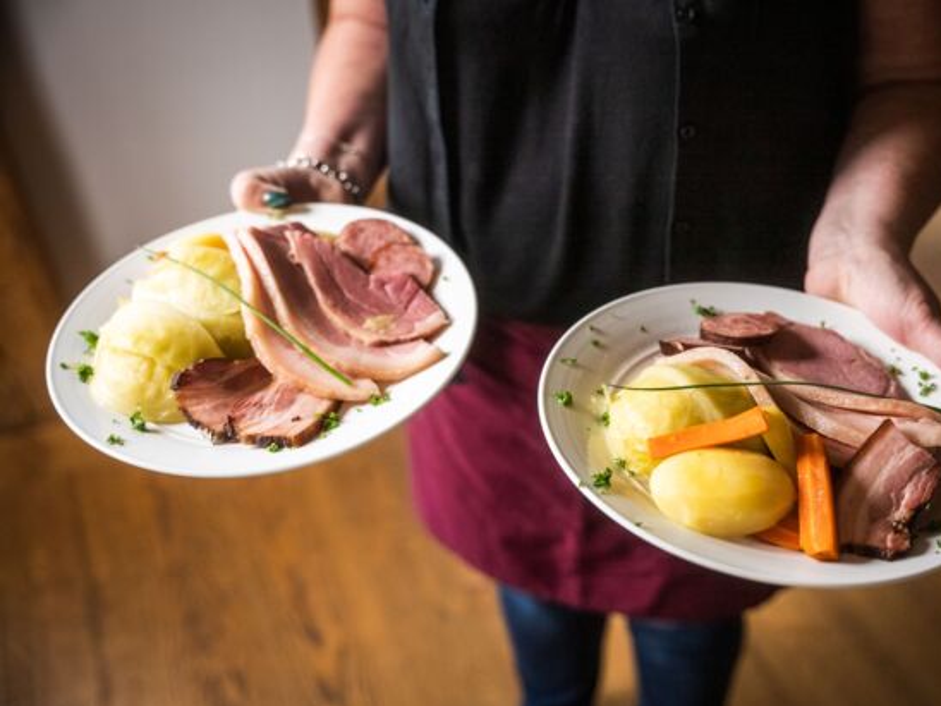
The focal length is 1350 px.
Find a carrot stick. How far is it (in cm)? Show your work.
Position in the image: (816, 500)
Opposite edges: (809, 433), (821, 559)
Span in pixels = √((821 - 809)² + (559 - 433)²) = 127 px
True span ≈ 6.9 cm
Depth = focal length × true span / span in pixels = 1350 × 6.9 / 127 = 73.3 cm
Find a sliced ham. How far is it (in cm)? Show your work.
Position in the image: (318, 322)
Opposite edges: (237, 241), (402, 378)
Span in pixels = √((402 - 237)² + (378 - 241)²) = 214 px
True span ≈ 13.5 cm
Depth = focal length × true span / span in pixels = 1350 × 13.5 / 214 = 85.2 cm
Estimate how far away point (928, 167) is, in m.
0.867
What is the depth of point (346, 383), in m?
0.805
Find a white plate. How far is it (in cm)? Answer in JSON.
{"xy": [749, 557], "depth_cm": 72.5}
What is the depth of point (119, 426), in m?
0.775
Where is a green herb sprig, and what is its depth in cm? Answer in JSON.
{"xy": [809, 383], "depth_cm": 78.2}
